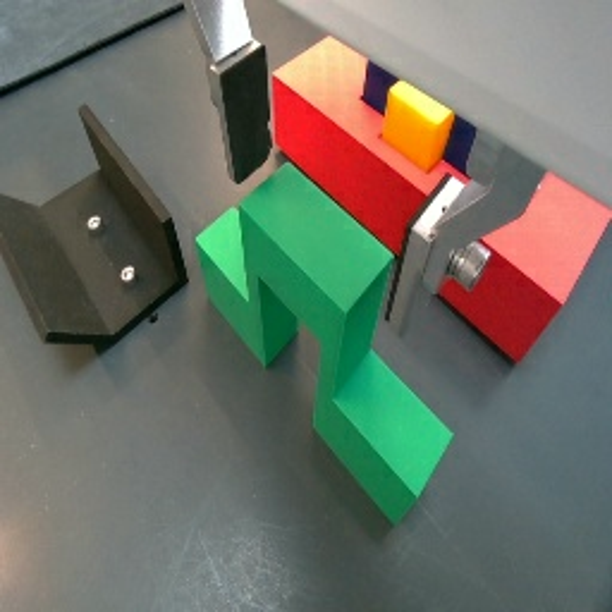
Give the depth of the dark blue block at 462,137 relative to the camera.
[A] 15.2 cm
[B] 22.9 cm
[B] 22.9 cm
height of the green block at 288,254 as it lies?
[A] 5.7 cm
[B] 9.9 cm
[B] 9.9 cm
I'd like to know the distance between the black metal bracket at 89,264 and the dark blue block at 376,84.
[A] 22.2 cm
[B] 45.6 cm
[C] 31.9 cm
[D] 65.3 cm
[A] 22.2 cm
